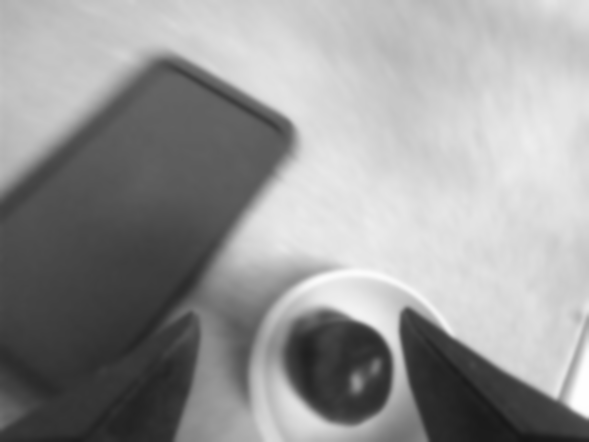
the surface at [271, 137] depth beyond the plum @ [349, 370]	0.133 m
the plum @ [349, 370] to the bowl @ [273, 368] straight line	0.062 m
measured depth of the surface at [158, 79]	0.384 m
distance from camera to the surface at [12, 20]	0.410 m
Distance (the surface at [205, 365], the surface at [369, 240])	0.152 m
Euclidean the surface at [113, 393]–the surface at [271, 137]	0.301 m
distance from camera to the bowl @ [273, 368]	0.270 m
